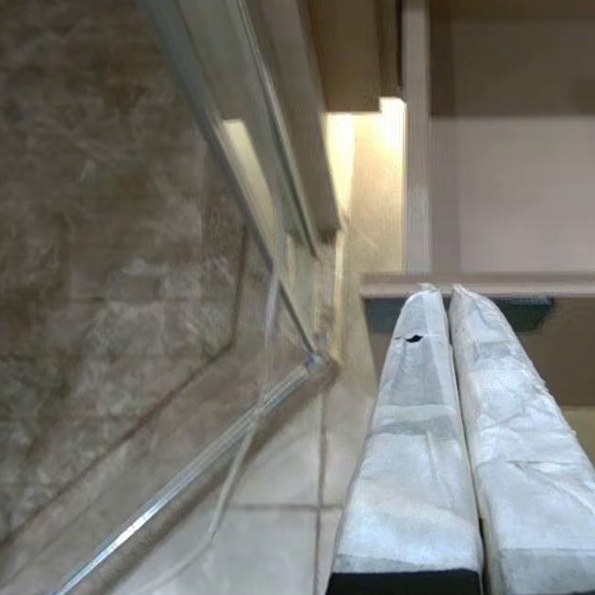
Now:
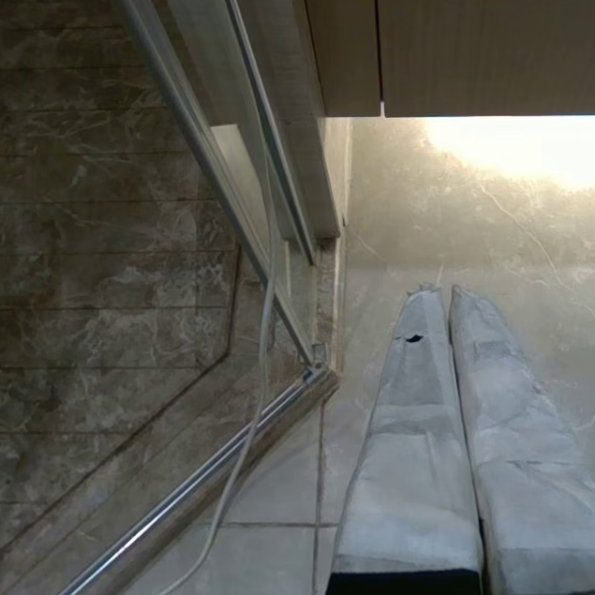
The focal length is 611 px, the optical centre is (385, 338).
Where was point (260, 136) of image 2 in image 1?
[267, 132]
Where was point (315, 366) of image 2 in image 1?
[316, 354]
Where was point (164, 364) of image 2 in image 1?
[171, 353]
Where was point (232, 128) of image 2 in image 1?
[239, 124]
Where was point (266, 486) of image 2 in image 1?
[270, 470]
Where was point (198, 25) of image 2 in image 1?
[213, 26]
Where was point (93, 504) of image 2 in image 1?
[103, 487]
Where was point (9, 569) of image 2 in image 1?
[23, 549]
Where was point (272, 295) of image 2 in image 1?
[277, 286]
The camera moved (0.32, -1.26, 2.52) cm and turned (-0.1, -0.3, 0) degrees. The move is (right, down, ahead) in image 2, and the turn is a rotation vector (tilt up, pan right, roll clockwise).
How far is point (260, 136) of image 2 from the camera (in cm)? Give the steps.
Same point in image 1: (267, 132)
Lens distortion: small
Corrected for the turn = (267, 132) rotated by (0.1, 0.3, 0) degrees = (270, 131)
Parallax in x = 270 − 260 = 10 px
Pixels from centre = 270 − 385 = -115 px
Depth = (focal length × move right − pixels from centre × move ahead) ÷ parallax = (611 × 0.32 − (-115) × 2.52) ÷ 10 = (195.52 − (-289.8)) ÷ 10 = 485.32 ÷ 10 = 48.5 cm
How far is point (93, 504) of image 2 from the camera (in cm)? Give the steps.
Same point in image 1: (103, 487)
Lens distortion: small
Corrected for the turn = (103, 487) rotated by (0.1, 0.3, 0) degrees = (107, 486)
Parallax in y = 486 − 504 = -18 px
Pixels from centre = 486 − 338 = 148 px
Depth = (focal length × move down − pixels from centre × move ahead) ÷ parallax = (611 × (-1.26) − 148 × 2.52) ÷ (-18) = (-769.86 − 372.96) ÷ (-18) = -1142.82 ÷ (-18) = 63.5 cm
